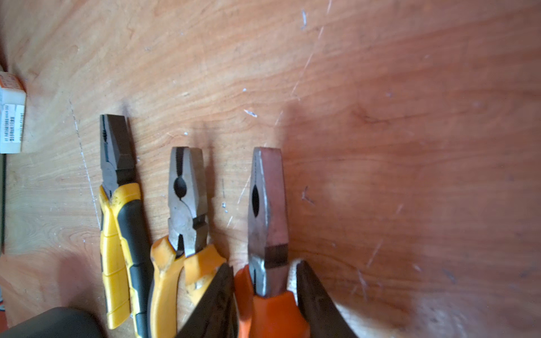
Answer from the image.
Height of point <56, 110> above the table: 0.0 in
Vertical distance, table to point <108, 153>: 0.6 in
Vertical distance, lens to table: 3.6 in
